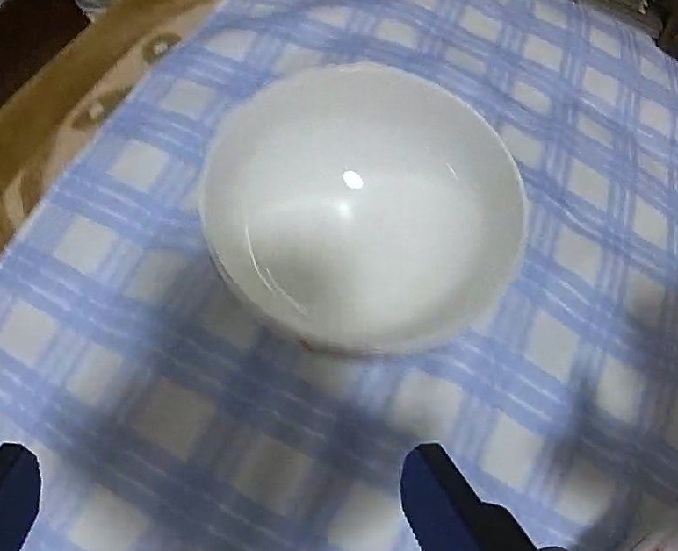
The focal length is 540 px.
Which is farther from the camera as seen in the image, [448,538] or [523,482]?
[523,482]

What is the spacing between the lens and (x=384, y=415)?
240mm

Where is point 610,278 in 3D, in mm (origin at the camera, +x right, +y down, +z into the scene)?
(157, 0, 284)

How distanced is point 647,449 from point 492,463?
0.318ft

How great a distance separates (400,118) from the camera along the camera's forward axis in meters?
0.253

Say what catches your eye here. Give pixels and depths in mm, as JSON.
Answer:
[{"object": "checked counter", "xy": [318, 25], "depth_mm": 351}, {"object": "white bowl", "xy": [362, 218], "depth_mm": 278}]

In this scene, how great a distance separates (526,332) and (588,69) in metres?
0.233

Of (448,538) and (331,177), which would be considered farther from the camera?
(331,177)

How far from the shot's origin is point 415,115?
0.822 feet

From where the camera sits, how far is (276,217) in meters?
0.266

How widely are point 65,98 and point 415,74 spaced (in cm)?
27.6

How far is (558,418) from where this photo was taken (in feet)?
0.817

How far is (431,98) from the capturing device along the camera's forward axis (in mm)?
244

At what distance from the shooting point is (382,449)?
23.3 cm

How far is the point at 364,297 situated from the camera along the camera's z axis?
10.32 inches

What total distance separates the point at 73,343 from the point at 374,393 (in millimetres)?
149

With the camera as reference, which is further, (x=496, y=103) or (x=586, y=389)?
(x=496, y=103)

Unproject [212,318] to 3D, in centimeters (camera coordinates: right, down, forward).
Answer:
(-6.0, 2.0, 25.2)
